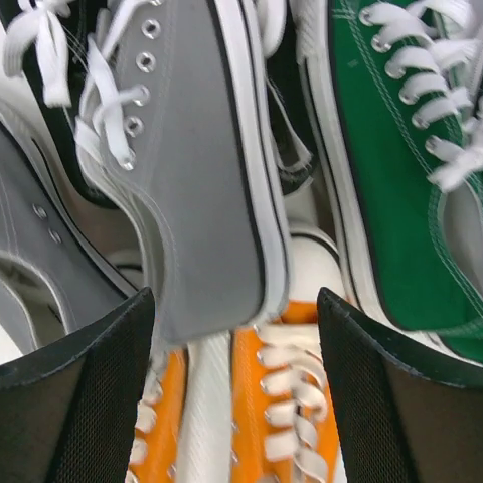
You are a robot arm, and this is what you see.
Tracing a straight line with your finger from the orange shoe at column 286, row 437 toward the green sneaker at column 412, row 230, do you move left or right?
A. left
B. right
Answer: B
In normalised coordinates running from -1 at the left edge to +1 at the right edge, is the green sneaker at column 412, row 230's horizontal coordinate negative or positive?
A. positive
B. negative
Answer: A
Would the green sneaker at column 412, row 230 have a smaller row number than the orange shoe at column 286, row 437 in an image array where row 0 is the top?
A. no
B. yes
Answer: B
